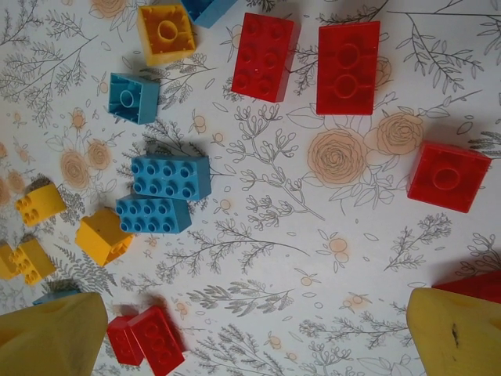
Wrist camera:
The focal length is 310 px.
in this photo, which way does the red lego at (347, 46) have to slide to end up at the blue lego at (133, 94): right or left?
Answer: left
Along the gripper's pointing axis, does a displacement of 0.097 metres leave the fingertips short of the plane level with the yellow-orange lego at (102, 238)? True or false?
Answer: true
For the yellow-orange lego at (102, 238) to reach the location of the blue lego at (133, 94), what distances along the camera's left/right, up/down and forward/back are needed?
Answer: right 0.046 metres, up 0.117 metres and back 0.046 metres
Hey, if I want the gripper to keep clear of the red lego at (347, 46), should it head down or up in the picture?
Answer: down
